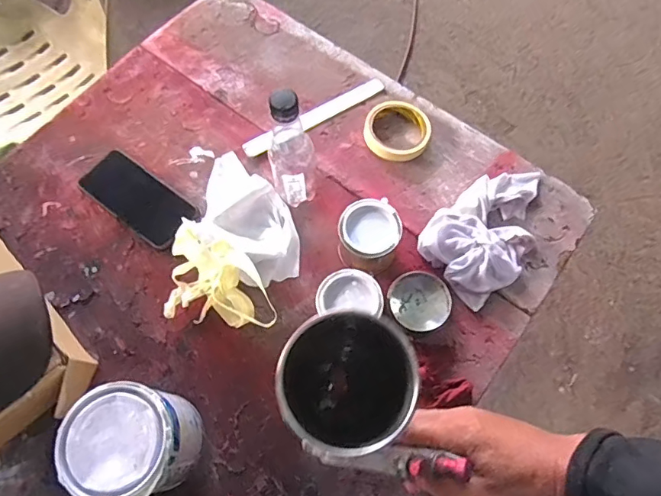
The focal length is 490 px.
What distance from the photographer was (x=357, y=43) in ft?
5.543

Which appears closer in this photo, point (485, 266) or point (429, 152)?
point (485, 266)

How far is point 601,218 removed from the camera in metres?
1.413

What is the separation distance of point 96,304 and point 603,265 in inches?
50.12

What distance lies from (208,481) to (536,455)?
36.6 centimetres

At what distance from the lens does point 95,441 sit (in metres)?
0.440

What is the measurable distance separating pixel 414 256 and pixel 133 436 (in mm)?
387

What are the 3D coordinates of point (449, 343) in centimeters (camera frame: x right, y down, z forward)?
(14.6, 11.8, 60.4)

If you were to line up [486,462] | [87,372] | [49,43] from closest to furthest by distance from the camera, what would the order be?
[486,462] → [87,372] → [49,43]

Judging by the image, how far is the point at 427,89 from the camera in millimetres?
1572

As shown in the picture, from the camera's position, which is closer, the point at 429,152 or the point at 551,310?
the point at 429,152

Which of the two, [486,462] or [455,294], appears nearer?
[486,462]

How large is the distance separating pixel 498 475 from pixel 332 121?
1.748 feet

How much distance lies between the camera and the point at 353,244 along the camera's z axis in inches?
23.04

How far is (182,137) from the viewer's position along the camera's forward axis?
0.715 m

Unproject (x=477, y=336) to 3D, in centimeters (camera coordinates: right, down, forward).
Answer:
(18.2, 10.9, 60.9)

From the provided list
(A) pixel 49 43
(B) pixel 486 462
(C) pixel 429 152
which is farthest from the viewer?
(A) pixel 49 43

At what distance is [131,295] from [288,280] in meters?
0.201

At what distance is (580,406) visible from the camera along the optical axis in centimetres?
121.5

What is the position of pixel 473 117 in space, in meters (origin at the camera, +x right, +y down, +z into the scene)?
(0.449, -0.408, 1.543)

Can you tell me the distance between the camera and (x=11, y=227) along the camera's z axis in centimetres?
66.1

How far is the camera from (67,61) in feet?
3.745

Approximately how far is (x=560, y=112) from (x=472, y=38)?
410mm
